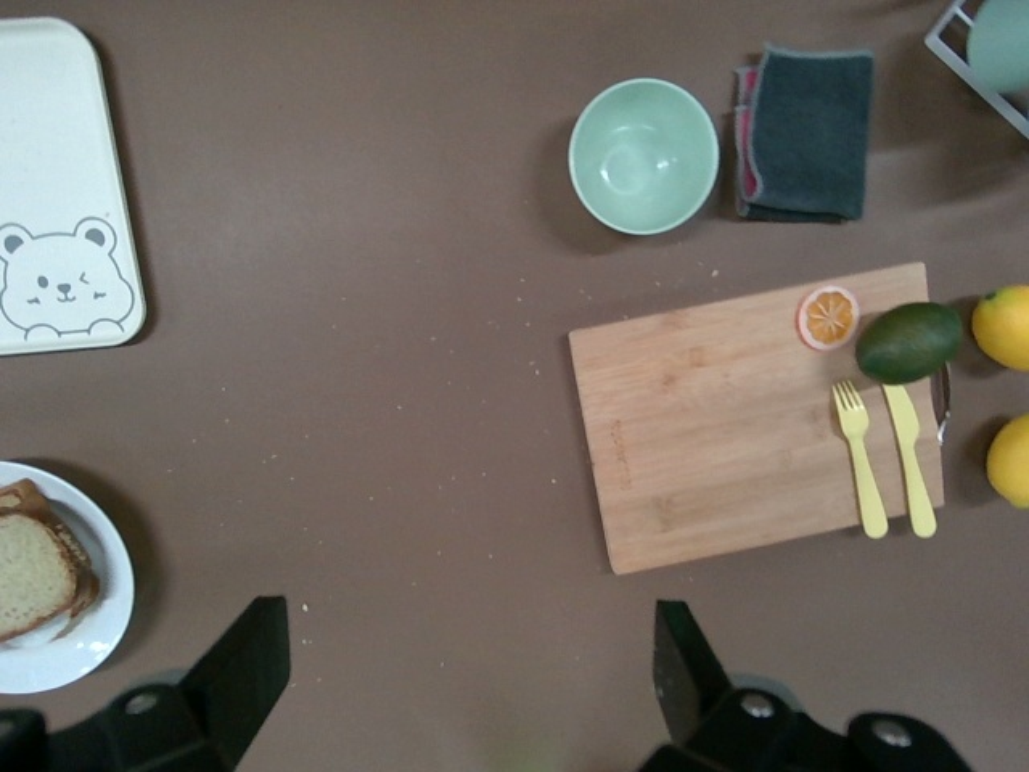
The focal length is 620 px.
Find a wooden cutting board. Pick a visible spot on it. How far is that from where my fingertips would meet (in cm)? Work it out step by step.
Where the fingertips would meet: pixel (477, 615), depth ≈ 16.4 cm
Wooden cutting board: pixel (716, 441), depth ≈ 57.9 cm
Forward = object depth - fingertip depth = 57.9 - 16.4 = 41.5 cm
Right of the fingertips ≈ 19.5 cm
Down from the fingertips ≈ -1.1 cm
Distance = √(forward² + right² + down²) = √(41.5² + 19.5² + (-1.1)²) = 45.9 cm
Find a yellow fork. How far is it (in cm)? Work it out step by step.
Location: (852, 410)
Edges: (845, 382), (880, 536)
Span in the image = √((880 - 845)² + (536 - 382)²) = 158 px
Real span ≈ 15.5 cm
Distance = focal length × real span / span in the image = 620 × 15.5 / 158 = 60.8 cm
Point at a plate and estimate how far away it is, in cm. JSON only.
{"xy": [49, 658], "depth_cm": 58.6}
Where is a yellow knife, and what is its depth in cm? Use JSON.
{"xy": [902, 410], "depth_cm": 57.6}
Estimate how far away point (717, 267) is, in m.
0.567
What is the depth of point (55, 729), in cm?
62.4
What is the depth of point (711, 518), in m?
0.591
